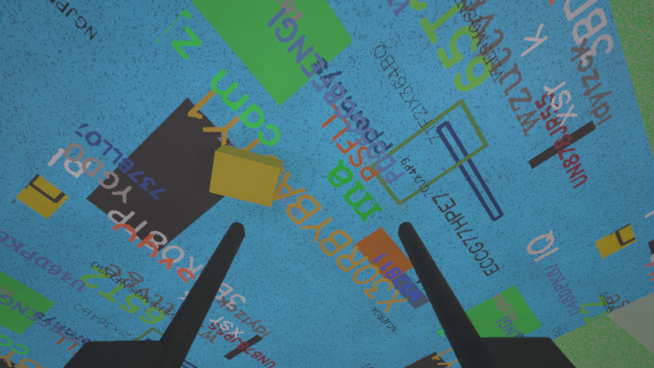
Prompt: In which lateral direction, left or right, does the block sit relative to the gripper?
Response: left

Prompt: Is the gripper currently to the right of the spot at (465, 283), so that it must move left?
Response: no

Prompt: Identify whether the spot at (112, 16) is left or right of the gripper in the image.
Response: left

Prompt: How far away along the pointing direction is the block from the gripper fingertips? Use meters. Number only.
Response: 0.035

